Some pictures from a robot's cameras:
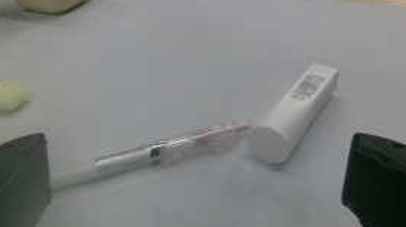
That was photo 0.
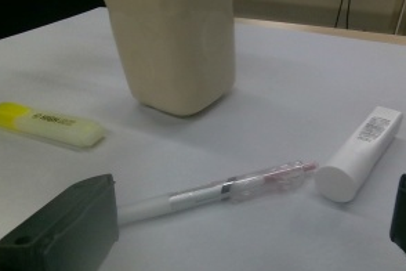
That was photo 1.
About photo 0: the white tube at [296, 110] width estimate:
2.4 cm
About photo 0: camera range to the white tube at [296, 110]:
18.6 cm
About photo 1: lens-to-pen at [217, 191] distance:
18.0 cm
